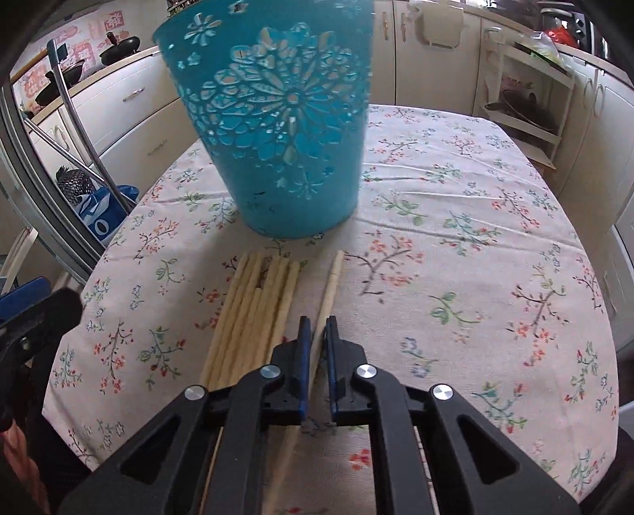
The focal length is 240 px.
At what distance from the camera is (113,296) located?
0.512 ft

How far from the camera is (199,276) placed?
6.37 inches

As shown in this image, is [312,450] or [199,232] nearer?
[312,450]

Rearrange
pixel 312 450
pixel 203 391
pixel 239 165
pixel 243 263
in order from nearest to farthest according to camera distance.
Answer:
pixel 203 391 < pixel 312 450 < pixel 239 165 < pixel 243 263

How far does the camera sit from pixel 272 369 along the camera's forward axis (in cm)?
7.9

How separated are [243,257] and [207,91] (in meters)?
0.113

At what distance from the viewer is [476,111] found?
2.489 ft

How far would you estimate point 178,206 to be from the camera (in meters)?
0.218

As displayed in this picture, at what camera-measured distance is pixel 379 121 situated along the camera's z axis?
0.284 m

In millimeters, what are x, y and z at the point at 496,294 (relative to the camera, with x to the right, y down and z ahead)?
(114, 19, 126)

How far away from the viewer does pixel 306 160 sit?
12.2 cm

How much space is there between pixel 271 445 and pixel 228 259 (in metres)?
0.126

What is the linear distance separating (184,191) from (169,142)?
1183 millimetres

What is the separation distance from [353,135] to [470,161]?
178mm

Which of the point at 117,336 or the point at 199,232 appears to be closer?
the point at 117,336

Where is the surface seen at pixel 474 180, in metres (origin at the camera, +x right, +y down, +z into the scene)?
(0.154, -0.084, 0.195)

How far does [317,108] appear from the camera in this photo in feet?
0.324
